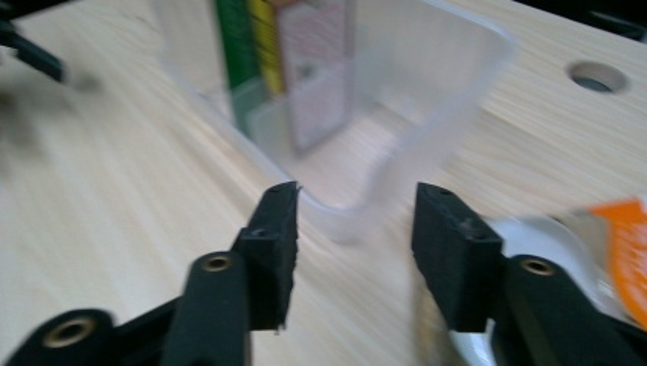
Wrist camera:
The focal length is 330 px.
What distance separates the point near (621,252) from the camera? Reply in plain English.
Answer:
19.6 cm or so.
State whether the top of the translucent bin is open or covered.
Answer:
Open
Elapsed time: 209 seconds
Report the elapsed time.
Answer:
The elapsed time is 209 seconds.
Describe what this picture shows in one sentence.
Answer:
A black two-fingered gripper is over a light wood-grain table, facing a translucent bin with a colourful boxy item in it, with a white round object and something orange off to the right.
Between pixel (316,75) and the point near (621,252), what's the distance? Reply in plain English.
Answer:
Around 21.5 cm.
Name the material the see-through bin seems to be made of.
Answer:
Translucent plastic
Check if pixel (48,109) is closer to camera than pixel (128,176). Return a boolean.
Answer:
false
